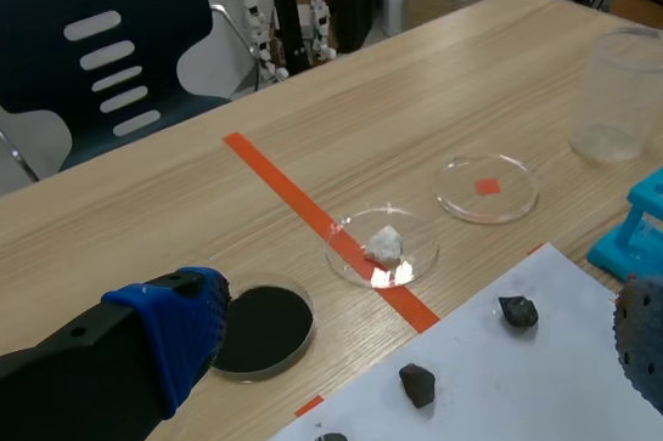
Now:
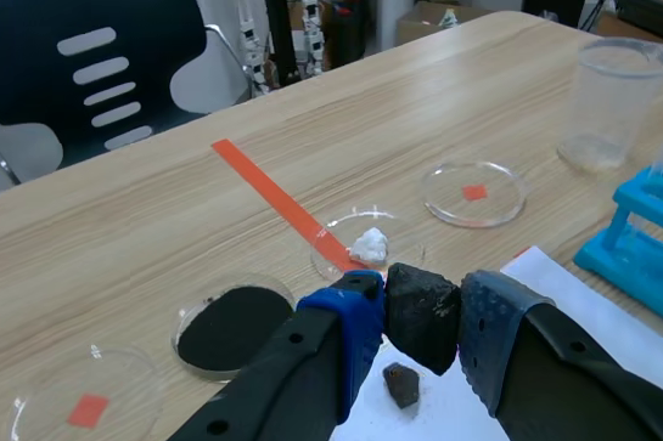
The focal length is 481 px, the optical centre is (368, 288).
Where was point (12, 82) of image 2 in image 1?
[20, 69]
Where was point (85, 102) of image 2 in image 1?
[93, 88]
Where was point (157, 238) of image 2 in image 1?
[174, 236]
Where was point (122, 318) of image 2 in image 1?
hidden
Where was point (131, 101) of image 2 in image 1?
[139, 85]
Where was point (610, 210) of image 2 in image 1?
[623, 206]
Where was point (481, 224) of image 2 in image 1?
[494, 220]
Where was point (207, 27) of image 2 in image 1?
[212, 7]
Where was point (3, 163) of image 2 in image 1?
[14, 152]
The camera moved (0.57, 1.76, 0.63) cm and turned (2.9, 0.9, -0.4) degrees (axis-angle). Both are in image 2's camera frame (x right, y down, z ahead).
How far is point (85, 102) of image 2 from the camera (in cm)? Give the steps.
Same point in image 1: (93, 88)
Lens distortion: small
Without the rotation = (93, 88) rotated by (-2.9, -0.9, 0.4) degrees = (90, 112)
Parallax in y = 112 − 102 = 10 px
Pixels from centre = 112 − 288 = -176 px
Depth = (focal length × move down − pixels from centre × move ahead) / parallax = (481 × 1.76 − (-176) × 0.63) / 10 = (846.56 − (-110.88)) / 10 = 957.44 / 10 = 95.7 cm
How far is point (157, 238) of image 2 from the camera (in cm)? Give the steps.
Same point in image 1: (174, 236)
Lens distortion: small
Without the rotation = (174, 236) rotated by (-2.9, -0.9, 0.4) degrees = (166, 259)
Parallax in y = 259 − 238 = 21 px
Pixels from centre = 259 − 288 = -29 px
Depth = (focal length × move down − pixels from centre × move ahead) / parallax = (481 × 1.76 − (-29) × 0.63) / 21 = (846.56 − (-18.27)) / 21 = 864.83 / 21 = 41.2 cm
